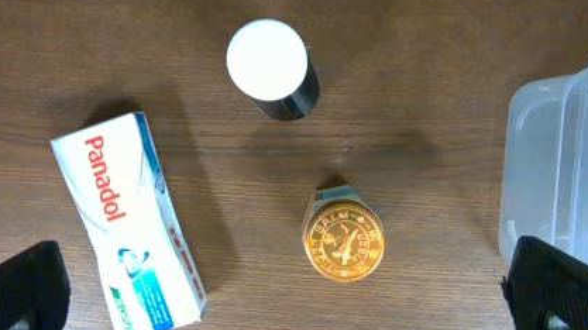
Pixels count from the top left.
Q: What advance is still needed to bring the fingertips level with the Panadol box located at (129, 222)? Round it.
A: 12 cm forward.
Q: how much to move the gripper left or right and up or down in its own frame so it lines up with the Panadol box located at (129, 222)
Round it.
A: It's 9 cm left and 10 cm down in the gripper's frame.
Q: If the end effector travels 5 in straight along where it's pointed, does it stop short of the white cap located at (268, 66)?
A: no
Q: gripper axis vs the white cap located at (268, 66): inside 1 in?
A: yes
